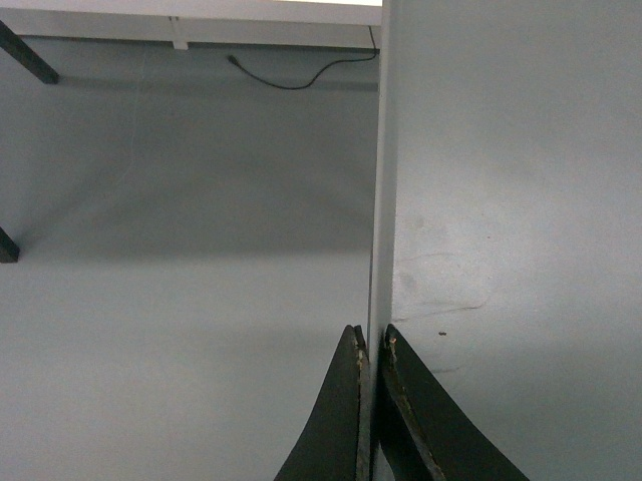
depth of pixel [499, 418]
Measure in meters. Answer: 0.102
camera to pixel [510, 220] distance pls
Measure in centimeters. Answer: 11.5
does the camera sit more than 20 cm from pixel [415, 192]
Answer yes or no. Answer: no
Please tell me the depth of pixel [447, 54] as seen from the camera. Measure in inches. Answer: 5.1
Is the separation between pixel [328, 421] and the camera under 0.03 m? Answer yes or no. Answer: no
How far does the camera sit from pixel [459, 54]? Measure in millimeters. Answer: 131
